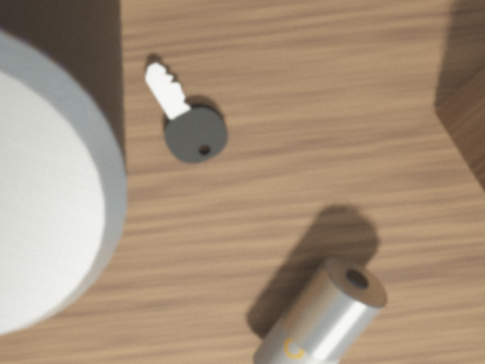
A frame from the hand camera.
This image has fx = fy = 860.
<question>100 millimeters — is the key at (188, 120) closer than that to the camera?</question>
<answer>No</answer>
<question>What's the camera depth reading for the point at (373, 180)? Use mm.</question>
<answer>297 millimeters</answer>
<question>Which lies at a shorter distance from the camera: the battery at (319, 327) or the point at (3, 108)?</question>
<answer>The point at (3, 108)</answer>
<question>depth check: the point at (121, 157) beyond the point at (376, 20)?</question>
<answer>No</answer>
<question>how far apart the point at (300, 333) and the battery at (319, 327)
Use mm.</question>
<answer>8 millimeters</answer>
